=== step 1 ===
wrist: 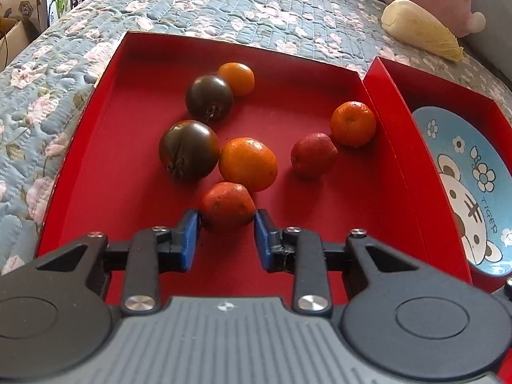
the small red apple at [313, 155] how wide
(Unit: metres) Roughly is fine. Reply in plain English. Probably around 0.04 m.
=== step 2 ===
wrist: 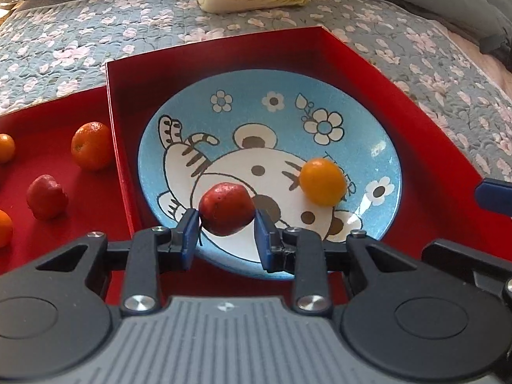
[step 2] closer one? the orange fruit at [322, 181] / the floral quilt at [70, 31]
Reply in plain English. Going with the orange fruit.
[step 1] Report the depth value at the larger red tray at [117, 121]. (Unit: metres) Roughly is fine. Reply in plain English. It's about 0.21 m away.
